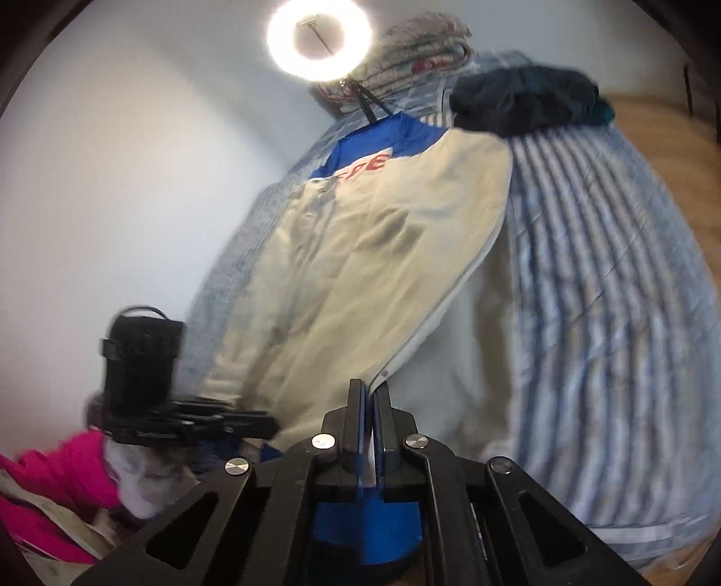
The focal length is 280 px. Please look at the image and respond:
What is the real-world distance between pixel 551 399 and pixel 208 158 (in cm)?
100.6

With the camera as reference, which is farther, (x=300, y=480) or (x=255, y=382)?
(x=255, y=382)

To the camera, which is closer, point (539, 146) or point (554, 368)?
point (554, 368)

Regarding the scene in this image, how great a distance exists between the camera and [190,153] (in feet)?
2.158

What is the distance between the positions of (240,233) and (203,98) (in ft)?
1.840

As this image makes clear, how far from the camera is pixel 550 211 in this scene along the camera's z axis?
0.816 ft

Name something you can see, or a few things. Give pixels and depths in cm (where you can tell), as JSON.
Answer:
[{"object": "ring light", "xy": [318, 42]}, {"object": "striped bedding", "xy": [599, 288], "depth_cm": 18.1}]

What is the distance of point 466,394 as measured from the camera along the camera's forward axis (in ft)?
0.643

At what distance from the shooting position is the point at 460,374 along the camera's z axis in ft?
0.670

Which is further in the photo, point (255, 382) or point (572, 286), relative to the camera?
point (255, 382)

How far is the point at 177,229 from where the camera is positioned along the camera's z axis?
66.9cm

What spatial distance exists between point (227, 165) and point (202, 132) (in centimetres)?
15.8

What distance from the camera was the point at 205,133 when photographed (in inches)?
26.71

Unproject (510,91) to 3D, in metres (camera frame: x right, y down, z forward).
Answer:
(0.266, -0.391, 0.333)

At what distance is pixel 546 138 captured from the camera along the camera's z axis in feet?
1.049

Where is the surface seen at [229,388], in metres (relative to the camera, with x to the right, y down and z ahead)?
(-0.176, 0.105, 0.331)

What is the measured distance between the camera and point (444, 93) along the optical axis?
0.665 metres

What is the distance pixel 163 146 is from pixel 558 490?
44.34 inches
